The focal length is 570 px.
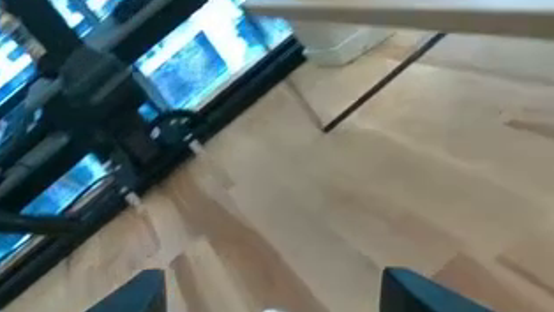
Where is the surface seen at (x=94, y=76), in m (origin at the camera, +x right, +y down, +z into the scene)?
(-0.222, -0.096, 0.685)

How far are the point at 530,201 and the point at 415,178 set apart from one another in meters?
0.097

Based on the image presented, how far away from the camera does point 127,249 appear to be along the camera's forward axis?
0.636m

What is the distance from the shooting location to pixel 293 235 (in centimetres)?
46.4

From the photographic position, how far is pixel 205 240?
1.790 feet

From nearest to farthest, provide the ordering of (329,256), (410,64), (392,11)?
(392,11) < (329,256) < (410,64)

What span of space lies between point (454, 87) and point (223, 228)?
0.242 meters

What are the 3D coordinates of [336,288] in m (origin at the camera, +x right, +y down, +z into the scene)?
(0.039, 0.089, 0.382)

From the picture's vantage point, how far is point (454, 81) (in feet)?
1.693

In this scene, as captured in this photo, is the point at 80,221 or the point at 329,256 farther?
the point at 80,221

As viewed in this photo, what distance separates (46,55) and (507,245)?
21.63 inches

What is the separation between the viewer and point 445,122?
47.1 centimetres

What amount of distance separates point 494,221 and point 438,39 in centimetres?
29.1

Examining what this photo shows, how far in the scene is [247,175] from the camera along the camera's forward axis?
23.79 inches

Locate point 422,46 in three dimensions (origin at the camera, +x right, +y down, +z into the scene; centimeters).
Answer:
(14.6, -11.0, 60.4)

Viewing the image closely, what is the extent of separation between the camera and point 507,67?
483 mm

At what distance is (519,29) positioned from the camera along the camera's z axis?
8.16 inches

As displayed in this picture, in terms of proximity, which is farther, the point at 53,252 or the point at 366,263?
the point at 53,252

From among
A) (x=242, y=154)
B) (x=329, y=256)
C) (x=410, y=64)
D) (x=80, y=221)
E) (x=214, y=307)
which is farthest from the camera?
(x=80, y=221)

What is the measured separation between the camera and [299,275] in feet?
1.362

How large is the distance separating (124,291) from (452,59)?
0.507m

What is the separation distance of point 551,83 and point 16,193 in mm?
938

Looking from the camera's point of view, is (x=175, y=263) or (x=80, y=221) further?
(x=80, y=221)
